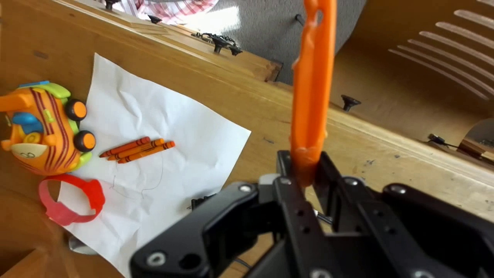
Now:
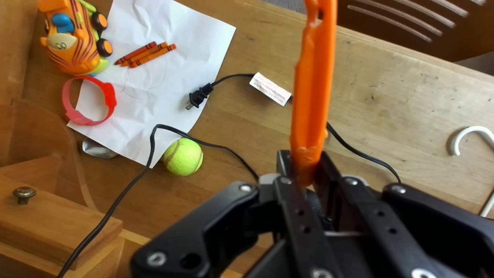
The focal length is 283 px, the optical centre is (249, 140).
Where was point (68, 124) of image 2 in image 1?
[49, 218]
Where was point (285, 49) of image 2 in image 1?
hidden
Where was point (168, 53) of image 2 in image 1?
[165, 151]
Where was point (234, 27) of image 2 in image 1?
[248, 131]
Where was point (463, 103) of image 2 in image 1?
out of view
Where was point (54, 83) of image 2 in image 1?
[29, 171]
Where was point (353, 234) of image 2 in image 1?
on the gripper
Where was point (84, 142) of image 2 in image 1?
[70, 240]
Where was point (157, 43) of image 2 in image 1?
[151, 139]
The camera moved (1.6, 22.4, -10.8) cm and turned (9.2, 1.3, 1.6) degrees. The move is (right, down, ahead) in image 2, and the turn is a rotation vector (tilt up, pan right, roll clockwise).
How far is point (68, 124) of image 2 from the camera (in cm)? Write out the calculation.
Same point in image 1: (49, 218)
Lens distortion: small
With the camera's turn undone = (49, 218) rotated by (-9.2, -1.3, -1.6) degrees = (29, 278)
Disparity in y = 278 - 124 = 154 px
Pixels from centre = 278 - 140 = 138 px
Depth = (focal length · move down - pixels from centre · move ahead) / disparity = (283 · 22.4 - 138 · (-10.8)) / 154 = (6339.2 - (-1490.4)) / 154 = 7829.6 / 154 = 50.8 cm
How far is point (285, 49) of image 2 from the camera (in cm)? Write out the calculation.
Same point in image 1: hidden, so can't triangulate
Estimated depth ≈ 46.0 cm
